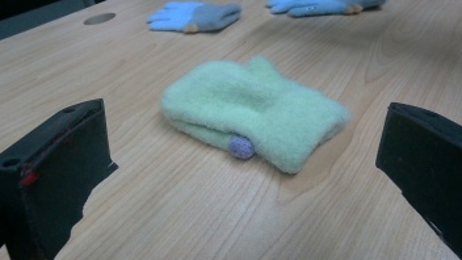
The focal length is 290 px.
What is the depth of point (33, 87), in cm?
28.5
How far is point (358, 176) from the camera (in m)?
0.151
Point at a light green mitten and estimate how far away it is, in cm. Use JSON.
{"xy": [253, 117], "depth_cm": 17.4}
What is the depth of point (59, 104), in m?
0.252
